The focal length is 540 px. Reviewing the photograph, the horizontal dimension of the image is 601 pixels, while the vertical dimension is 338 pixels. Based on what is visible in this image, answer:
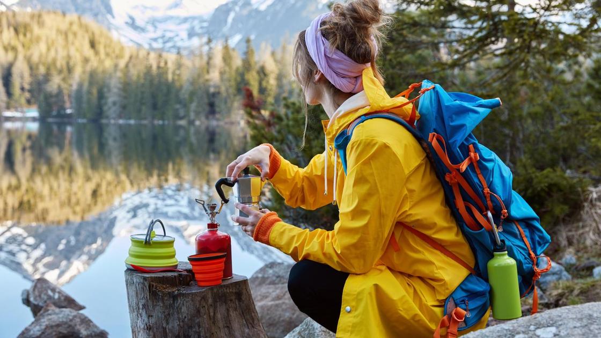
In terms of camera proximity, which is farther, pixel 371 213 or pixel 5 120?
pixel 5 120

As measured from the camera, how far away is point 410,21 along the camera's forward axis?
7.06 metres

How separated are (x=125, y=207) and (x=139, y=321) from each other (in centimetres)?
1127

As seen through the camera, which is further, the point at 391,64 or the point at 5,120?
the point at 5,120

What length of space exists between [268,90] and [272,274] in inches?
2037

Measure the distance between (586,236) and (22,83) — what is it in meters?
85.6

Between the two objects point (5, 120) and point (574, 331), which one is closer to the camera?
point (574, 331)

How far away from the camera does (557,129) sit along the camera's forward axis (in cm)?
698

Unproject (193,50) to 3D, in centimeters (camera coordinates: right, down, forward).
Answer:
(-1446, -1606, 7356)

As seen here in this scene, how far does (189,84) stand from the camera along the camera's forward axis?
62938 millimetres

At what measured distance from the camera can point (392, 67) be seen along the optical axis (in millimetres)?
7117

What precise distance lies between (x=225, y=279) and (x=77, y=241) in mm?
8673

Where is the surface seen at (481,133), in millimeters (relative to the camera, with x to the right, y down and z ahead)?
(2270, -442, 6812)

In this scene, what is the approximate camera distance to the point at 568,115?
731 cm

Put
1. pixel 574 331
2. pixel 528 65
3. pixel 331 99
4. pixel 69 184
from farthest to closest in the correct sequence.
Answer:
pixel 69 184 → pixel 528 65 → pixel 331 99 → pixel 574 331

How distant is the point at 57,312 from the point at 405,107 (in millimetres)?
4614

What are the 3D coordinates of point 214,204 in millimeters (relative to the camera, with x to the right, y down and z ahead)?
(-374, 155, 2352)

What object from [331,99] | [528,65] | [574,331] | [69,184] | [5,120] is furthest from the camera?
[5,120]

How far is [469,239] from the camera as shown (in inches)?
80.4

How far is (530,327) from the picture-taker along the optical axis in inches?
77.5

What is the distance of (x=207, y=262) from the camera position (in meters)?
2.32

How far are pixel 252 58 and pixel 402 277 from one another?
59.6m

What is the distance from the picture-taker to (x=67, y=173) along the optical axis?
61.5 feet
